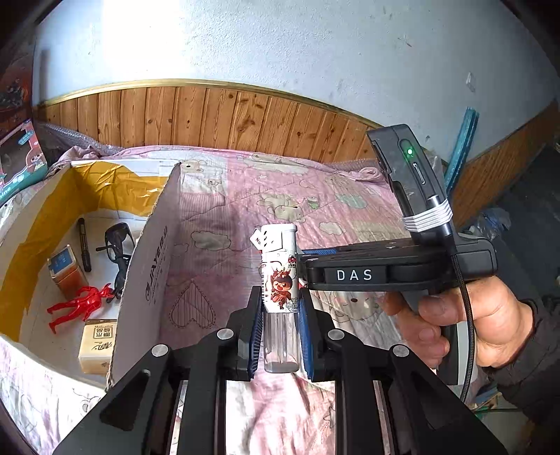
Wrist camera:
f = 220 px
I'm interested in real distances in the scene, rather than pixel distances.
Q: distance between the point at (245, 156) and the point at (133, 158)? Use a full sentence.
Answer: The distance of the point at (245, 156) from the point at (133, 158) is about 35.3 centimetres.
How long would a straight line from the point at (151, 245) to the point at (131, 340) be? Use a full sentence.
Answer: The point at (131, 340) lies at a distance from the point at (151, 245) of about 9.7 centimetres.
I want to know how far the point at (268, 102) is from the point at (120, 321). Use a full sentence.
Answer: The segment joining the point at (268, 102) and the point at (120, 321) has a length of 64.3 centimetres.
depth of the point at (131, 340)
Use a full sentence.
Answer: Measured from the camera, the point at (131, 340) is 11.3 centimetres away.
Between the point at (120, 321) and the point at (243, 161), which is nearer the lens? Use a full sentence.
Answer: In the depth comparison of the point at (243, 161) and the point at (120, 321), the closer one is the point at (120, 321).
Who's closer to the camera, the point at (268, 102) or the point at (151, 245)? Use a full sentence.
Answer: Between the point at (268, 102) and the point at (151, 245), the one closer to the camera is the point at (151, 245).
How far away does the point at (245, 156) sit from the point where this was shot? Use a full sentence.
Answer: Looking through the camera, the point at (245, 156) is about 63.4 centimetres away.
